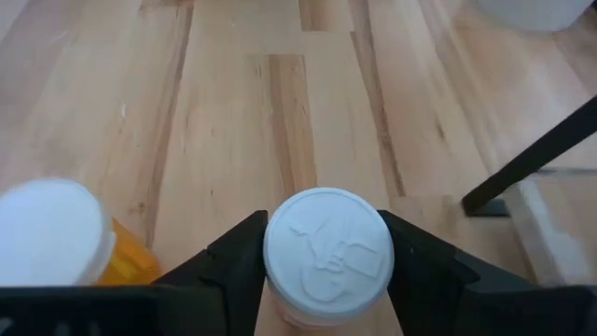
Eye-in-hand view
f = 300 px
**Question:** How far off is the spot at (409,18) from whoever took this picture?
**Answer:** Roughly 27.3 cm

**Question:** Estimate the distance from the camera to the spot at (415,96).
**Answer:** Roughly 22.6 cm

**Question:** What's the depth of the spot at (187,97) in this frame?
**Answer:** Roughly 21.3 cm

